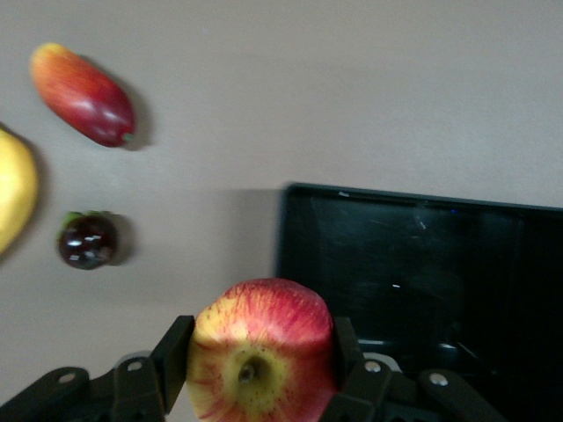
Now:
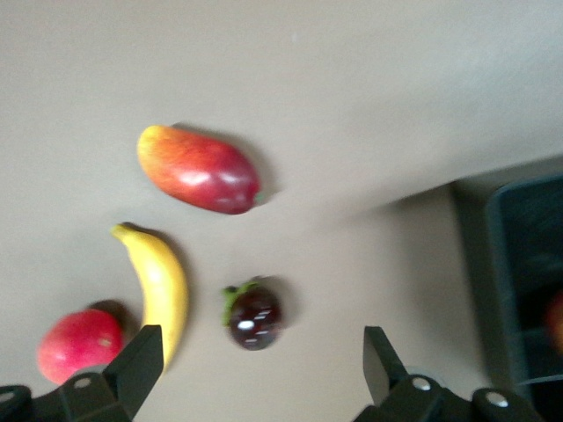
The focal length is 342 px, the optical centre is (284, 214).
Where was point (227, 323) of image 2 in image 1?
[59, 237]
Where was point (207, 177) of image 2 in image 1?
[87, 102]
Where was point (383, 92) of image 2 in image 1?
[258, 101]
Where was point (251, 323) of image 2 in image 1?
[79, 242]
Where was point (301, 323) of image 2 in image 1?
[130, 264]
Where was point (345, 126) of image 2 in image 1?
[221, 114]
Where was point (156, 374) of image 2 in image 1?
on the gripper
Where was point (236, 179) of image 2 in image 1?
[113, 115]
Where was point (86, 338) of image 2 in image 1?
out of view
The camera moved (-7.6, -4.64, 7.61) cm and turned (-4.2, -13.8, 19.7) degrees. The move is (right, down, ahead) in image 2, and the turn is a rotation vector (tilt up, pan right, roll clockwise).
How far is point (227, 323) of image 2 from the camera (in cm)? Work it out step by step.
Same point in image 1: (59, 237)
Lens distortion: small
Without the rotation = (59, 237) rotated by (4.2, 13.8, -19.7) degrees = (176, 264)
Disparity in y = 264 - 323 = -59 px
Pixels from centre = 264 - 214 = 50 px
Depth = (focal length * move down - pixels from centre * move ahead) / disparity = (342 * (-4.64) - 50 * 7.61) / (-59) = (-1586.88 - 380.5) / (-59) = -1967.38 / (-59) = 33.3 cm
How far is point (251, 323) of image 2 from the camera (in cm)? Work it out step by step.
Same point in image 1: (79, 242)
Lens distortion: small
Without the rotation = (79, 242) rotated by (4.2, 13.8, -19.7) degrees = (193, 263)
Disparity in y = 263 - 323 = -60 px
Pixels from centre = 263 - 214 = 49 px
Depth = (focal length * move down - pixels from centre * move ahead) / disparity = (342 * (-4.64) - 49 * 7.61) / (-60) = (-1586.88 - 372.89) / (-60) = -1959.77 / (-60) = 32.7 cm
